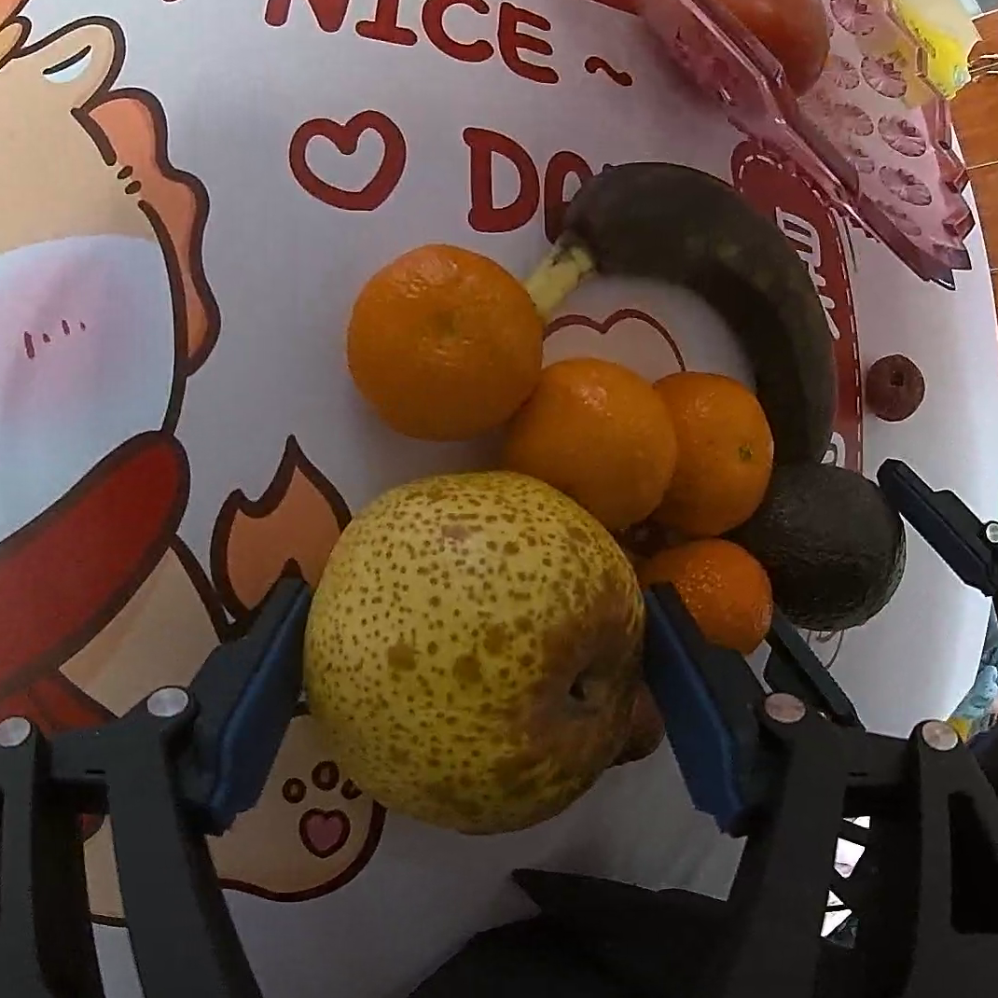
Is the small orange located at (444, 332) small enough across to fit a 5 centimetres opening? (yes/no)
yes
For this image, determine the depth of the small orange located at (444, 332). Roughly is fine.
10 centimetres
